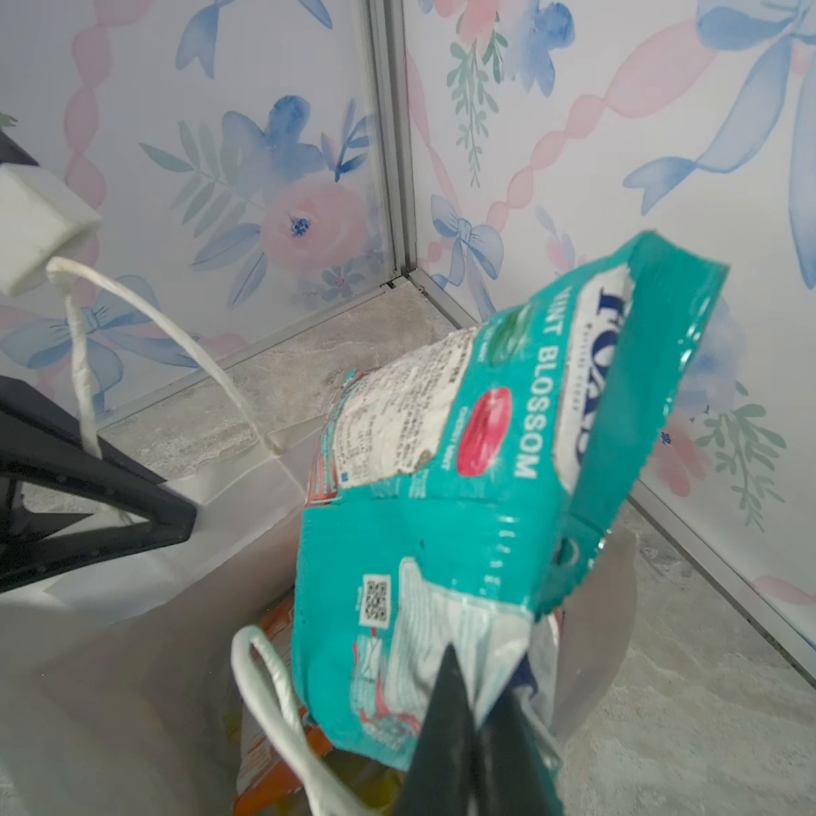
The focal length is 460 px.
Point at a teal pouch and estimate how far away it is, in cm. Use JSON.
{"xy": [484, 449], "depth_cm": 8.7}
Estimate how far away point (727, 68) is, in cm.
28.1
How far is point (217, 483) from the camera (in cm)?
19.5
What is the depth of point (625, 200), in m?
0.377
